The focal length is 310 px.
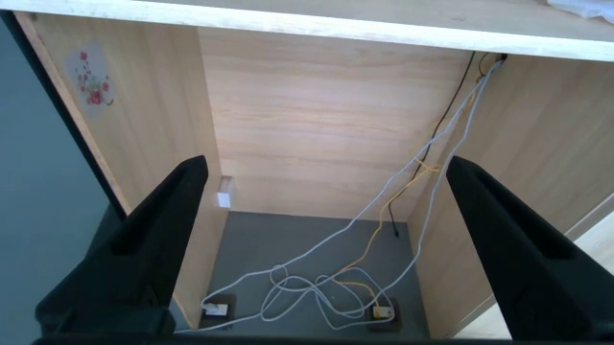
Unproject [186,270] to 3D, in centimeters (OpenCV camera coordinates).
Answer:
(-31.7, 22.8, 85.1)

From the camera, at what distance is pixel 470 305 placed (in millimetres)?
845

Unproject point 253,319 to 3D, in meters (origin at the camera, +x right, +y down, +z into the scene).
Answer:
(-0.174, 0.437, 1.047)

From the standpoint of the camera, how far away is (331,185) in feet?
3.828

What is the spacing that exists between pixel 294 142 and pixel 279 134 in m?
0.053

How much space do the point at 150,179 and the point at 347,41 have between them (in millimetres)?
561

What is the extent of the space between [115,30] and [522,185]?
793 mm

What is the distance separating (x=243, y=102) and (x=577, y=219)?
79.5 centimetres

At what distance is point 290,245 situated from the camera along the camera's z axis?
1.206 meters

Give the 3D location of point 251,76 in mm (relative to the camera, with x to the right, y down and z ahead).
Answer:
(-149, -287, 861)

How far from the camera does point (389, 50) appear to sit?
0.809m

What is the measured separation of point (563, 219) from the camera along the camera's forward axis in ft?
1.911

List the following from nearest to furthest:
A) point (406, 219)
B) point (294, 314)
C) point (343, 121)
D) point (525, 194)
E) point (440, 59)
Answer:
point (525, 194)
point (440, 59)
point (343, 121)
point (294, 314)
point (406, 219)

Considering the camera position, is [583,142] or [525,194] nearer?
[583,142]

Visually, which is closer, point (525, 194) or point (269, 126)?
point (525, 194)

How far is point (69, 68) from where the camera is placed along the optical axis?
38.7 cm

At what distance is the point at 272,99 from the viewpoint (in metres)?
0.913

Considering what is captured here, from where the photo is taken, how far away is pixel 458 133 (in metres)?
0.937

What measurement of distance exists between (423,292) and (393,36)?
3.306ft

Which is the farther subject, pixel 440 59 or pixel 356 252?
pixel 356 252

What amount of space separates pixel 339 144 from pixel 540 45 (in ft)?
2.395

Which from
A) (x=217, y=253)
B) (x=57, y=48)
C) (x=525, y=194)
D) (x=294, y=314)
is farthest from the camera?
(x=217, y=253)

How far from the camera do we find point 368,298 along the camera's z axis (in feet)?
3.638
